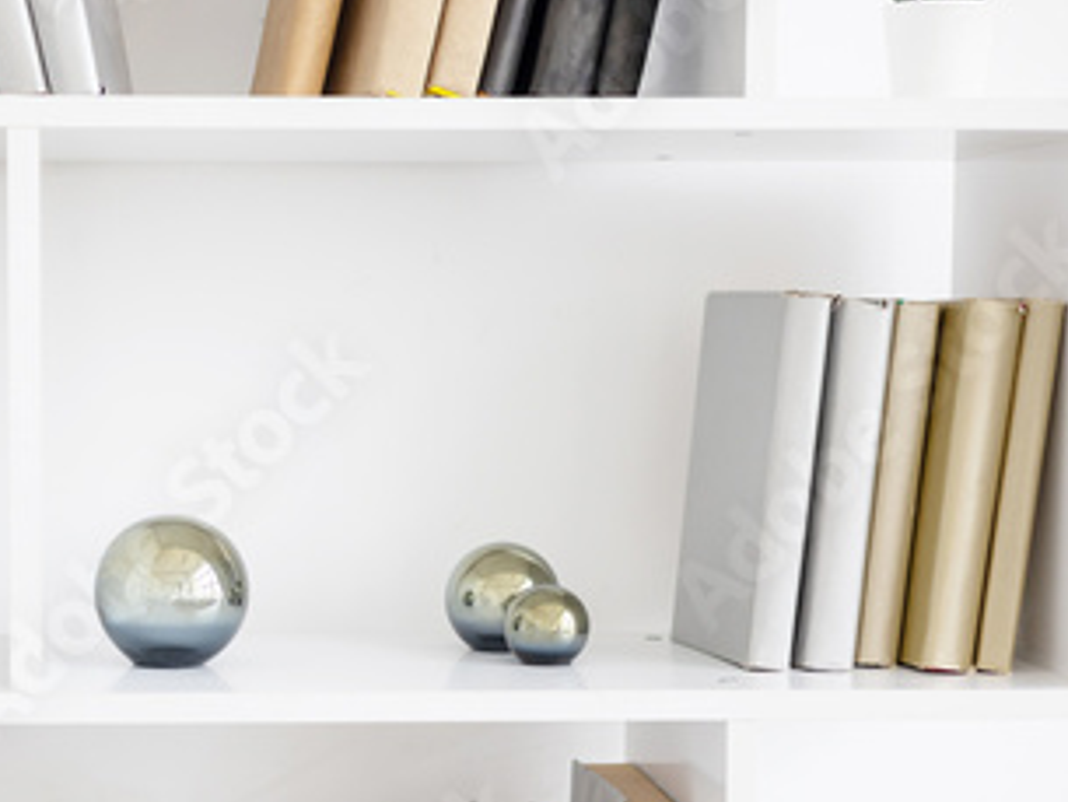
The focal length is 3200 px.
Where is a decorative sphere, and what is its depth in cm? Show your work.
Location: (169, 590)
Endpoints: (96, 611), (243, 572)
Size in pixels = √((243 − 96)² + (611 − 572)²) = 152 px
True size ≈ 8.8 cm
Depth = focal length × true size ÷ size in pixels = 3200 × 8.8 ÷ 152 = 185.3 cm
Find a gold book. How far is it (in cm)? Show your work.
Location: (961, 481)
Endpoints: (933, 667), (985, 299)
Size in pixels = √((985 − 933)² + (667 − 299)²) = 372 px
True size ≈ 21.4 cm
Depth = focal length × true size ÷ size in pixels = 3200 × 21.4 ÷ 372 = 184.1 cm
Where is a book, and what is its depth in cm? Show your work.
Location: (751, 474)
Endpoints: (730, 660), (772, 295)
Size in pixels = √((772 − 730)² + (660 − 295)²) = 367 px
True size ≈ 21.3 cm
Depth = focal length × true size ÷ size in pixels = 3200 × 21.3 ÷ 367 = 185.7 cm
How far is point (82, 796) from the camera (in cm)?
203.8
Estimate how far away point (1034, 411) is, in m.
1.846
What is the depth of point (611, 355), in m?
2.026
